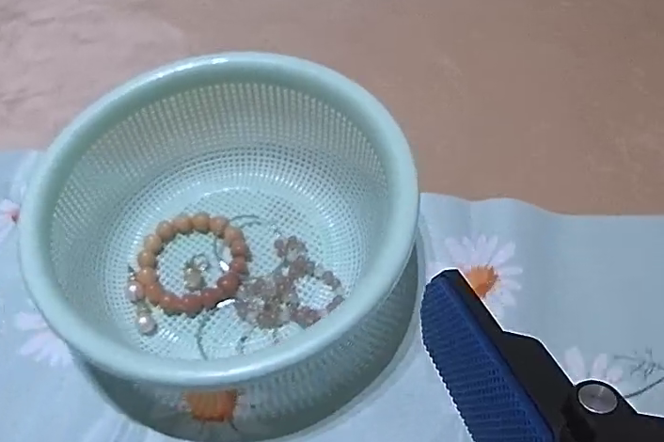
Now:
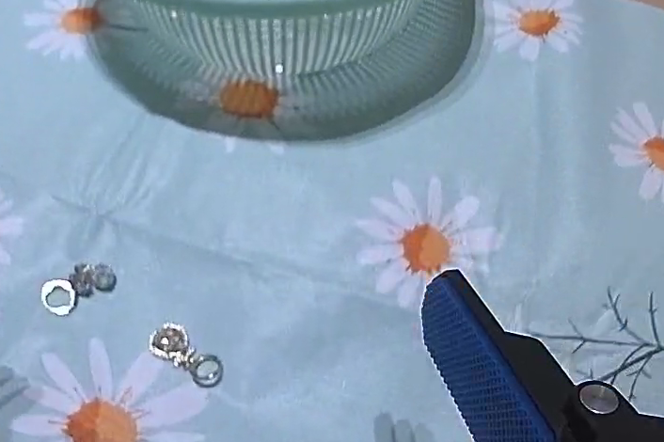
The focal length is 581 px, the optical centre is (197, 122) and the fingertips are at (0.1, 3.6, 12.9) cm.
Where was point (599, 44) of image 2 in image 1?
[538, 293]
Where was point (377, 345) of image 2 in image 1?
out of view
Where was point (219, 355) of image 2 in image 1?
out of view
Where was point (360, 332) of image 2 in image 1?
out of view
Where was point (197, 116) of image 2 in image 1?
[170, 423]
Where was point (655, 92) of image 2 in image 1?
[592, 329]
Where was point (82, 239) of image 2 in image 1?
out of view
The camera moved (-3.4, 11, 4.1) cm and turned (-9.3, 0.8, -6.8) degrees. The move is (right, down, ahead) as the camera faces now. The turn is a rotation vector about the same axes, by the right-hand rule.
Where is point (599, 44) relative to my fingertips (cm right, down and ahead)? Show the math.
Match in image 1: (538, 293)
Lens distortion: too large to triangulate
Estimated depth ≈ 24.4 cm
Right of the camera ≈ 20.7 cm
Down from the camera ≈ -4.0 cm
Offset = (right, down, depth) − fingertips = (20.7, -4.0, 24.4) − (0.1, 3.6, 12.9) = (20.6, -7.6, 11.5) cm
Between the fingers? no
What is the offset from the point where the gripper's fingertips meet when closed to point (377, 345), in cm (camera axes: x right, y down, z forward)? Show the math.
Match in image 1: out of view, so can't triangulate
Estimated depth ≈ 18.2 cm
Right of the camera ≈ 6.2 cm
Down from the camera ≈ 7.6 cm
Offset = (right, down, depth) − fingertips = (6.2, 7.6, 18.2) − (0.1, 3.6, 12.9) = (6.1, 4.0, 5.3) cm
Between the fingers? no
